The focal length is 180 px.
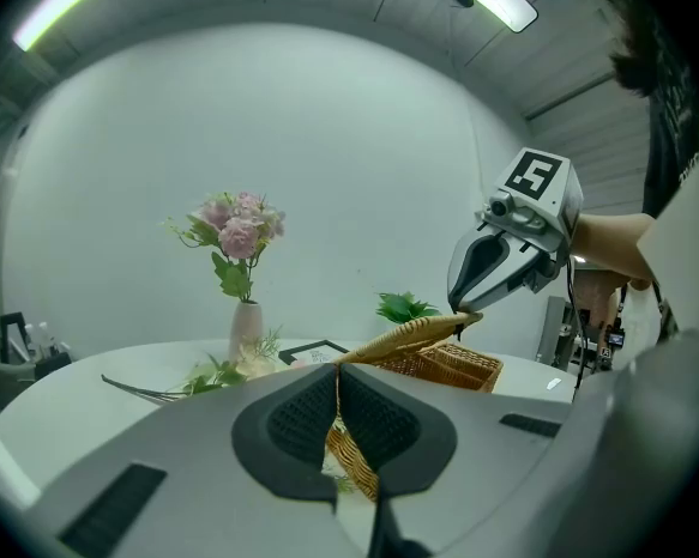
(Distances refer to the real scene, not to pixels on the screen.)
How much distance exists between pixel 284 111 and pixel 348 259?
1.822 ft

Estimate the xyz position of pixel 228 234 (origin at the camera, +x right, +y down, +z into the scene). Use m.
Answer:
(-0.129, -0.048, 0.167)

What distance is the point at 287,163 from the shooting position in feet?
1.560

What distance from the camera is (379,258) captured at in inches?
22.41

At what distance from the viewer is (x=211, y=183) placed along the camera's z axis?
1.371 feet

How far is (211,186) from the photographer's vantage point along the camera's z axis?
0.418 m

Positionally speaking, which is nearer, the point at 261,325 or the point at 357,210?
the point at 261,325

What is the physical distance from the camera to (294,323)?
50.4 cm

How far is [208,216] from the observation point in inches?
7.52

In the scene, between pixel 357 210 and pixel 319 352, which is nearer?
pixel 319 352

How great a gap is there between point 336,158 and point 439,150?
1.496 feet

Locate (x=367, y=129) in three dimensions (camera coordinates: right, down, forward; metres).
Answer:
(0.071, -0.530, 0.536)

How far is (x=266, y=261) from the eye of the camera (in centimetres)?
47.7

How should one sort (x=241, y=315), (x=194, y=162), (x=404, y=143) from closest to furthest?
(x=241, y=315)
(x=194, y=162)
(x=404, y=143)

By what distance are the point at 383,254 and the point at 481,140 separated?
89.0 cm

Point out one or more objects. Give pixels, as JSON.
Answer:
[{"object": "lid", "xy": [416, 335]}]

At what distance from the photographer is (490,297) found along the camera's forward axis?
0.513ft

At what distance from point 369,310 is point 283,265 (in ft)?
0.977
